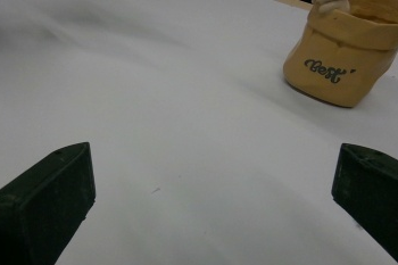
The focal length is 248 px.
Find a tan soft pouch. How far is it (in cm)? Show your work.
Location: (349, 54)
Opposite edges: (306, 23), (391, 64)
Span in pixels = sqrt((391 - 306)^2 + (64 - 23)^2) = 94 px
Physical span: about 7.4 cm
Distance = focal length * physical span / span in pixels = 248 * 7.4 / 94 = 19.5 cm
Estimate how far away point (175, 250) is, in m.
0.136
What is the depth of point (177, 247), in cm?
13.8
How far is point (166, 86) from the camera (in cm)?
24.6
